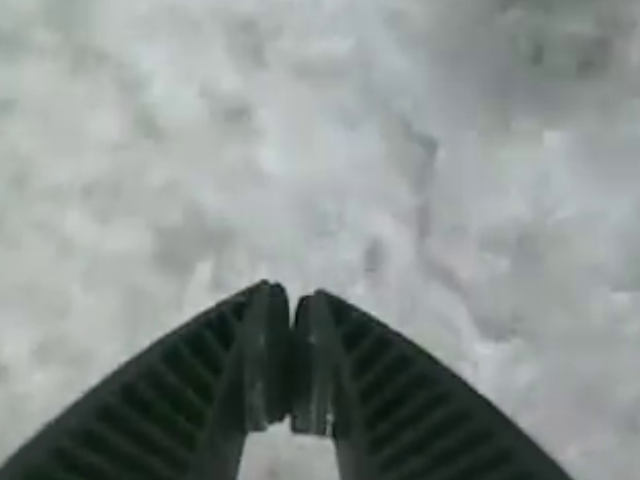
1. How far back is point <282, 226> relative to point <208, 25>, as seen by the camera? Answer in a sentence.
Depth-wise, point <282, 226> exceeds point <208, 25> by 2.7 centimetres.
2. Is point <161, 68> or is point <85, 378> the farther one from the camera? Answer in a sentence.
For point <161, 68> versus point <85, 378>, the deeper object is point <85, 378>.
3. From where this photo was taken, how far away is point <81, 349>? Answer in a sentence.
The camera sees point <81, 349> at a depth of 21.0 centimetres.
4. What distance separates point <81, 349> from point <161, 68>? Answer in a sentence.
The distance from point <81, 349> to point <161, 68> is 7.7 centimetres.
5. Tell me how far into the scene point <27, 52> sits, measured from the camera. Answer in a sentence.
The estimated depth of point <27, 52> from the camera is 16.1 centimetres.
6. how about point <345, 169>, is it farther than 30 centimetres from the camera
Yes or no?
No
